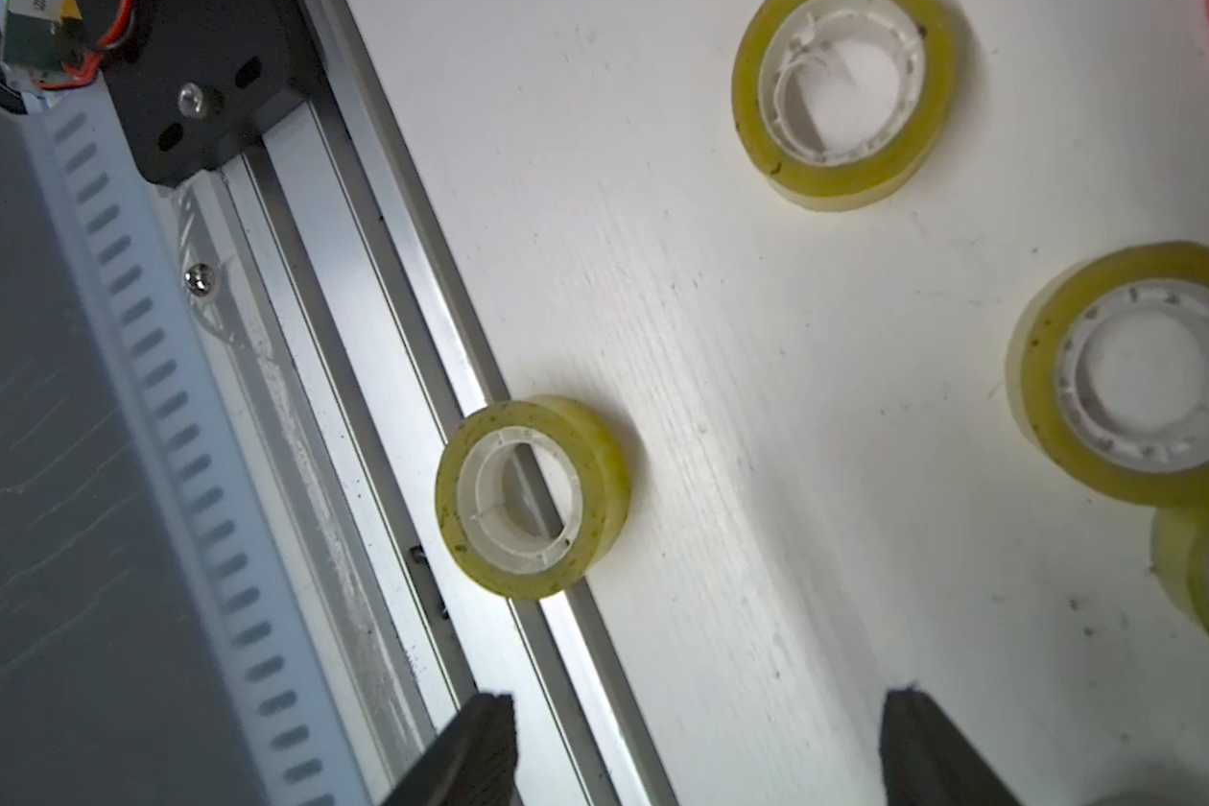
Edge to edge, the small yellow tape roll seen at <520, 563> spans 5.1 centimeters.
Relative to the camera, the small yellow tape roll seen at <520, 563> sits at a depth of 16.7 centimeters.
